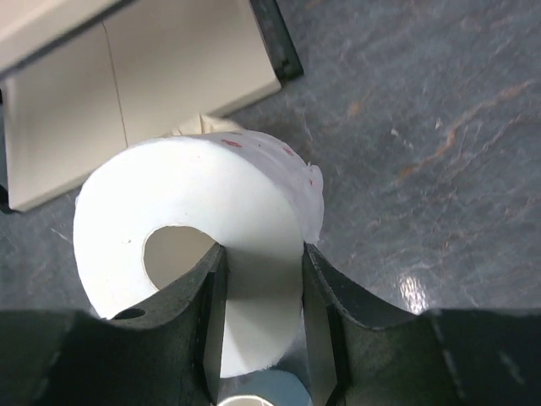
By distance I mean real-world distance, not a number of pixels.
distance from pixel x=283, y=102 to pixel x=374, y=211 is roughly 7.2 inches
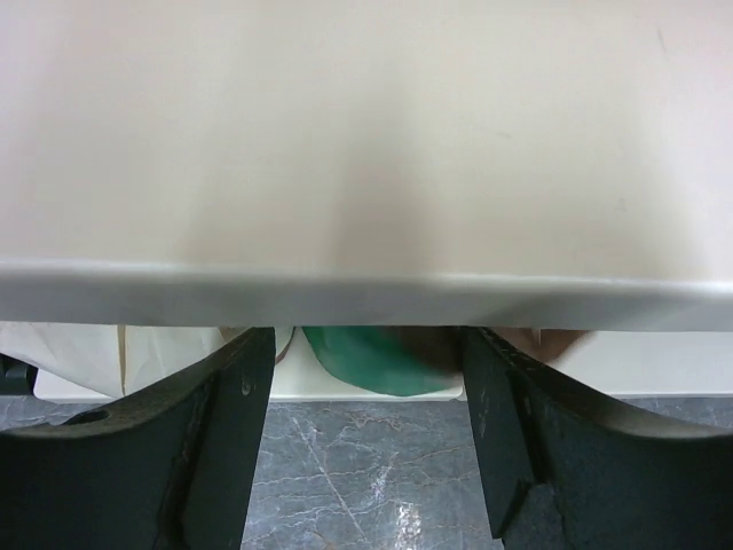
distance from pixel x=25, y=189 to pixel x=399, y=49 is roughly 2.4 inches
